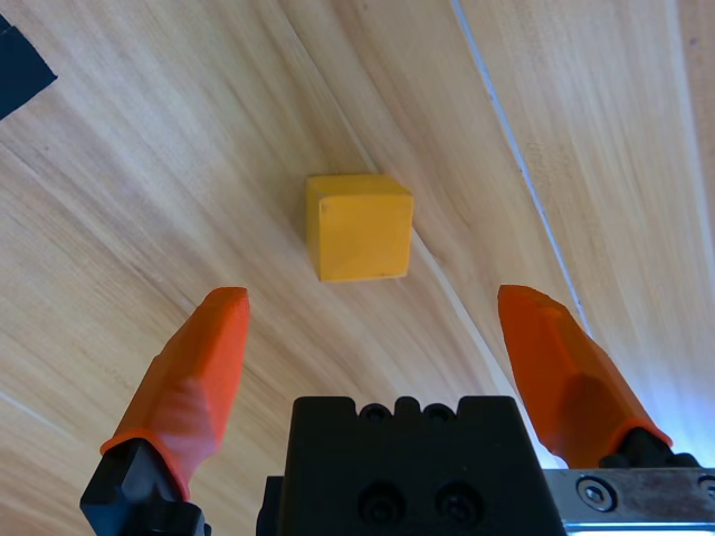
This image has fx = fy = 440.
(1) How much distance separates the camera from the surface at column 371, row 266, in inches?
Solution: 7.5 in
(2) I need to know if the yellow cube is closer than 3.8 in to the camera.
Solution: no
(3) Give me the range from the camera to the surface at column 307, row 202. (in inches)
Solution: 8.2 in
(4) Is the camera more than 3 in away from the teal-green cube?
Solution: teal-green cube not visible
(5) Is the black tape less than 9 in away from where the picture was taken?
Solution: yes
